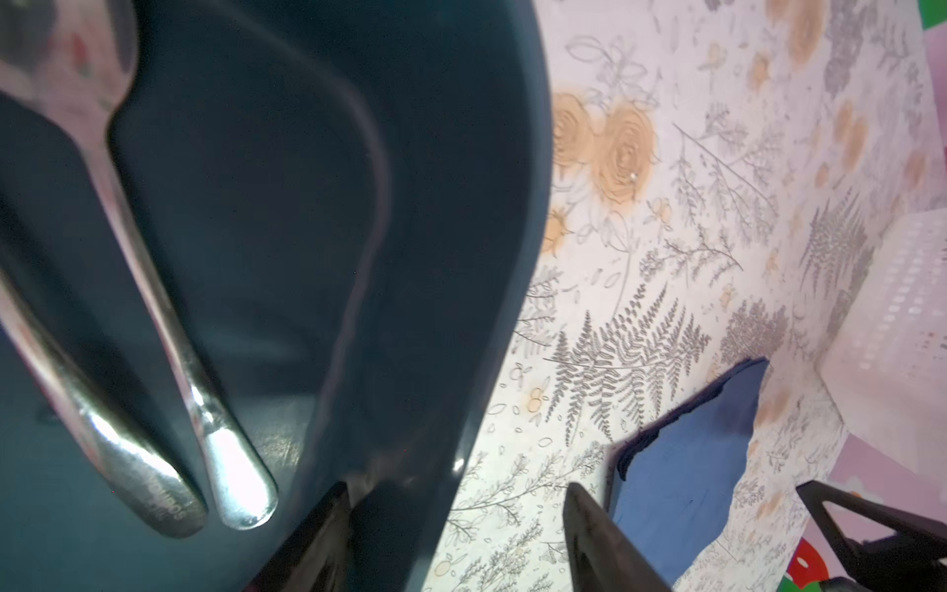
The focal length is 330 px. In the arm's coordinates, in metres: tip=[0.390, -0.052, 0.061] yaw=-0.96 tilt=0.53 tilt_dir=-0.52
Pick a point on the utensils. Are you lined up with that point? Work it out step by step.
Utensils: pixel (169, 333)
Where the gripper would land: (398, 411)
Gap right in the image ≈ -0.068 m
Gap up in the image ≈ 0.043 m
Image right, in the arm's axes = (cos(yaw), sin(yaw)) = (cos(-0.96), sin(-0.96)) = (0.574, -0.819)
Image up, in the arm's axes = (-sin(yaw), cos(yaw)) = (0.819, 0.574)
Move = gap right * image right + gap up * image up = -0.068 * (0.574, -0.819) + 0.043 * (0.819, 0.574) = (-0.004, 0.080) m
New position = tip + move = (0.390, -0.052) + (-0.004, 0.080) = (0.386, 0.028) m
Length of the move = sqrt((-0.004)^2 + 0.080^2) = 0.080 m
Lined up (within 0.02 m)? 0.080 >= 0.02, so no
